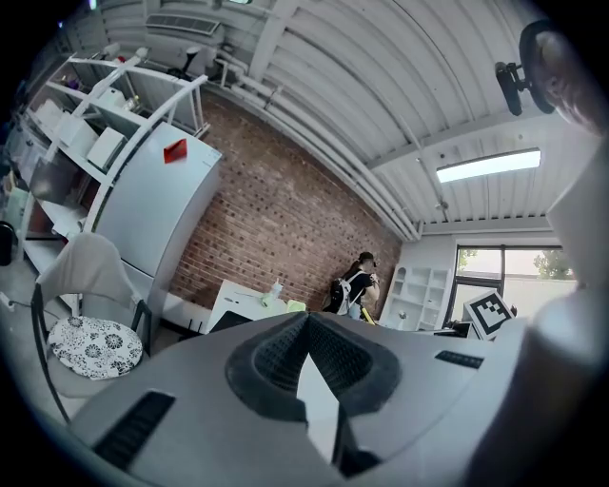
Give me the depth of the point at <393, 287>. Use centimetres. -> Approximately 255.1 centimetres.
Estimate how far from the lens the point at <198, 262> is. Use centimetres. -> Around 118.9 centimetres.
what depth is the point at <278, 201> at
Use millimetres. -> 1592 millimetres or so.
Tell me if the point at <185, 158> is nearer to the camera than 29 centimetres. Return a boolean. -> false
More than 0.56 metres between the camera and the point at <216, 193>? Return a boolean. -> true
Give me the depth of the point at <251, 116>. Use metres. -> The depth is 1.389 metres.
